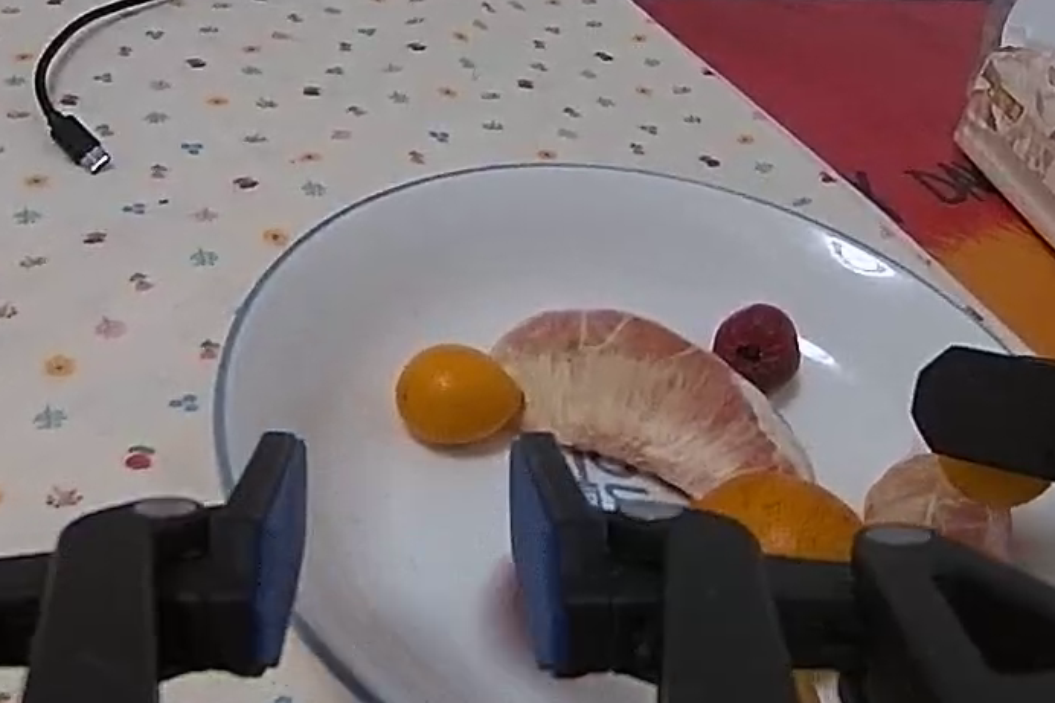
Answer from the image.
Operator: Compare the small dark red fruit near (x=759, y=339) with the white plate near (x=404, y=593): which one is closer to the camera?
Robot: Going with the white plate.
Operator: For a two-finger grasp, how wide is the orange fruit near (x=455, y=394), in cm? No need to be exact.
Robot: About 3 cm, judging by the image.
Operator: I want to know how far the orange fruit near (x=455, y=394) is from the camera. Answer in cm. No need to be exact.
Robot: Depth: 26 cm.
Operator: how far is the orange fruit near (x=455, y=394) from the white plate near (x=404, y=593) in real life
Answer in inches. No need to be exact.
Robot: About 2 in, straight-line.
